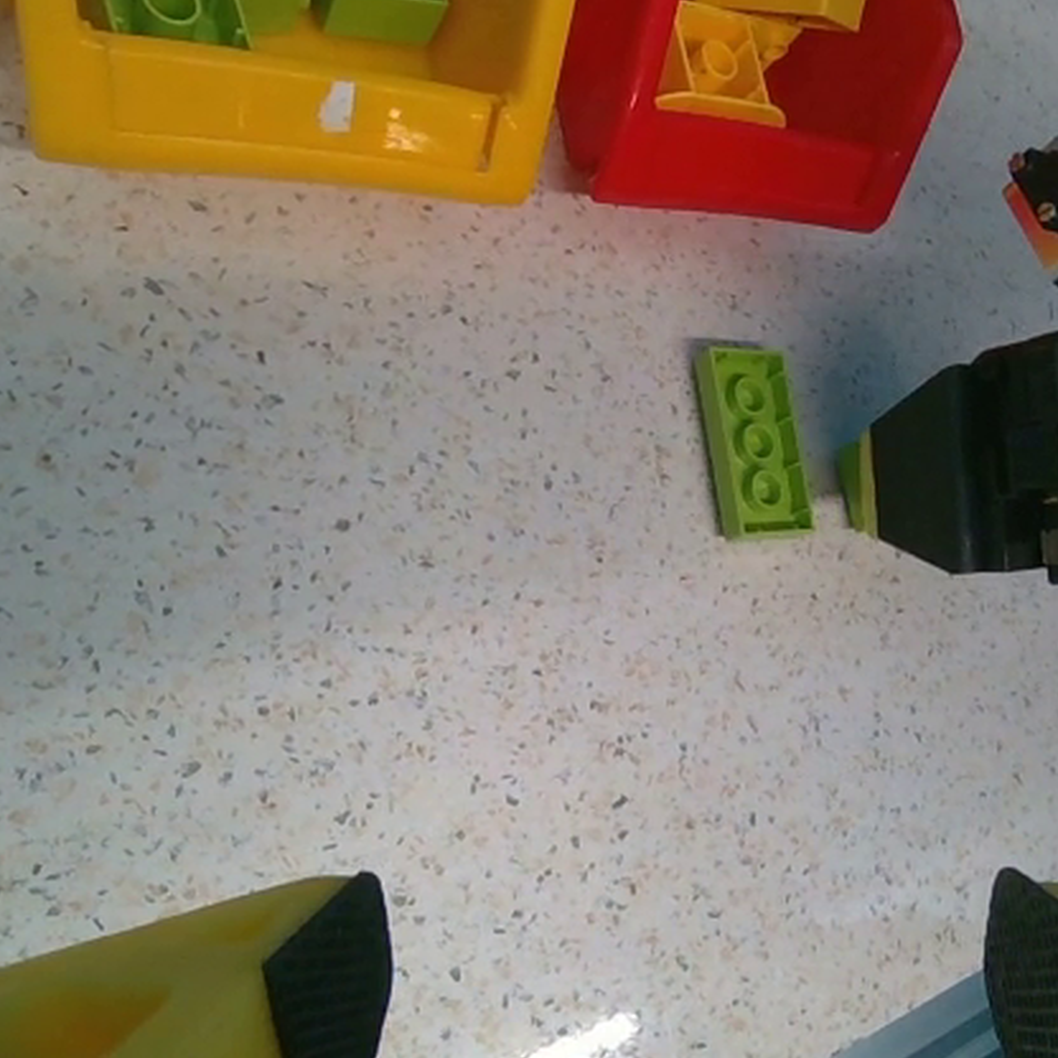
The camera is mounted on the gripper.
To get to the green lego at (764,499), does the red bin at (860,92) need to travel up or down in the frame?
Down.

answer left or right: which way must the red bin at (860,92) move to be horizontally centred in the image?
Left.

